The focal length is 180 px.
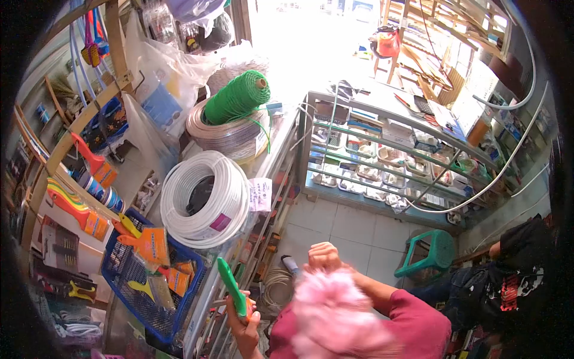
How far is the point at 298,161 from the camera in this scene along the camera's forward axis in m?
1.236

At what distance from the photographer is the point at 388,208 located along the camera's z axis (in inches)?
57.56

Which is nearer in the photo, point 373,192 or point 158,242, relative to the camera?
point 158,242

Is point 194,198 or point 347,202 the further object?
point 347,202

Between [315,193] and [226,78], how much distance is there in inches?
46.87

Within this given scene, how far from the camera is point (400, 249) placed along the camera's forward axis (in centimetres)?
129.8

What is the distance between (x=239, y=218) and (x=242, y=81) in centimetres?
34.5

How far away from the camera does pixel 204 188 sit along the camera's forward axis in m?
0.445

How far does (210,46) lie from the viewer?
0.537m

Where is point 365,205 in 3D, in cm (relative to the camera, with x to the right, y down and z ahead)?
(70.1, 22.1, 149.0)

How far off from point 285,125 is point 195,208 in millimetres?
476

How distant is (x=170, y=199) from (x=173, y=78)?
37.3cm

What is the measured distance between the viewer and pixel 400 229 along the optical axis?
1321 millimetres

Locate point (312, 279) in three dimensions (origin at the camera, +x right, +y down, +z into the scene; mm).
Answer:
(41, 148, 243)

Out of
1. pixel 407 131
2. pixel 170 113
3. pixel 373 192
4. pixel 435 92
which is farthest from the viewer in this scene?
pixel 435 92

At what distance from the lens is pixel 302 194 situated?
162.3cm

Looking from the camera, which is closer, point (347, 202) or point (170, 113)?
point (170, 113)

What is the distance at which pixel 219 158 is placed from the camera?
422 millimetres

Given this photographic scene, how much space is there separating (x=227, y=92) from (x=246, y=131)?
125mm

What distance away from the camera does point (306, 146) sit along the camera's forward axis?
115.8 centimetres

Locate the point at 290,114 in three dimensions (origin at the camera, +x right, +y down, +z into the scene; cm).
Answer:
(2.3, -28.5, 75.8)

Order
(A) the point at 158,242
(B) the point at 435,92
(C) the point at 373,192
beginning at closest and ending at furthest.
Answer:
(A) the point at 158,242, (C) the point at 373,192, (B) the point at 435,92

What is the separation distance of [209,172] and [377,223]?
1.433 metres
